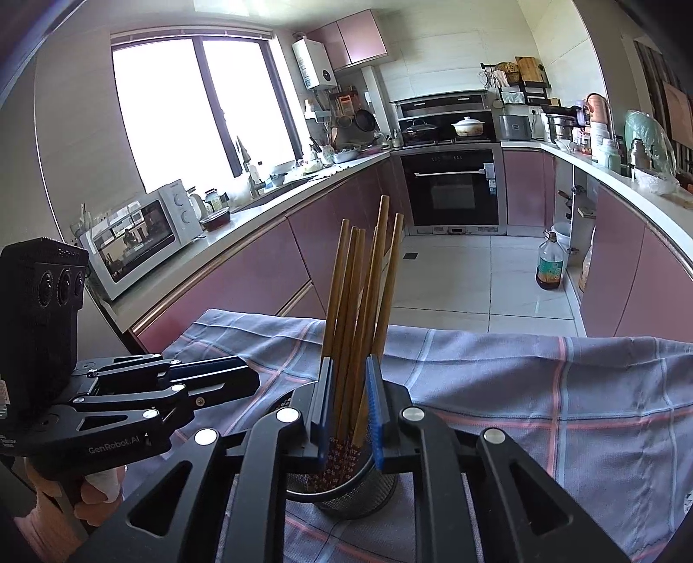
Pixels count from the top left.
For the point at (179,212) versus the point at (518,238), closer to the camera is the point at (179,212).
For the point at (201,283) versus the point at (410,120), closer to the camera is the point at (201,283).
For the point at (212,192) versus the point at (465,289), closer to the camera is the point at (212,192).
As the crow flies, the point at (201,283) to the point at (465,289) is 1.43 m.
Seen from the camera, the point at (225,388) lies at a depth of 0.13 m.
